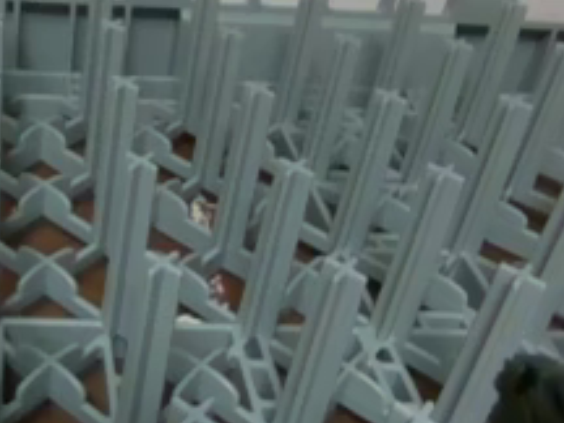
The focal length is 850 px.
Say the depth of point (157, 16). -> 18.1 in
how far away is point (6, 24) from the camera in this shot -> 16.8 in
Is point (437, 335) at less than 30 in from the camera? -> yes
distance point (291, 421) and point (157, 16) -> 9.8 in
Give the depth of point (254, 359) relative to the camera. -> 13.2 in
